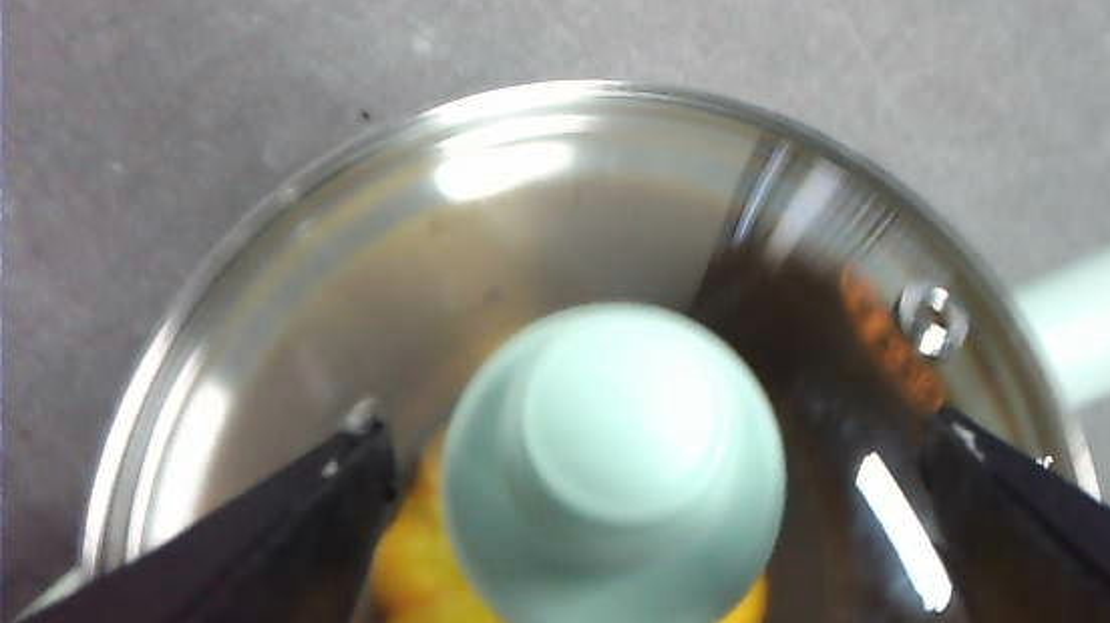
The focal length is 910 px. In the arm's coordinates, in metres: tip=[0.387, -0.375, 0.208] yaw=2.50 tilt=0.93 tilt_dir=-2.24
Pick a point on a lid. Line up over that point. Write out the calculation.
Lid: pixel (493, 212)
Where the gripper would land: (666, 441)
Error right in the picture ≈ -0.031 m
Error up in the picture ≈ 0.053 m
Picture right, in the arm's axes = (cos(yaw), sin(yaw)) = (cos(2.50), sin(2.50)) = (-0.801, 0.598)
Picture up, in the arm's axes = (-sin(yaw), cos(yaw)) = (-0.598, -0.801)
Move = error right × picture right + error up × picture up = -0.031 × (-0.801, 0.598) + 0.053 × (-0.598, -0.801) = (-0.007, -0.061) m
New position = tip + move = (0.387, -0.375) + (-0.007, -0.061) = (0.380, -0.436) m
Length of the move = √((-0.007)² + (-0.061)²) = 0.061 m
Lined up before the move (within 0.02 m)? 0.061 ≥ 0.02, so no
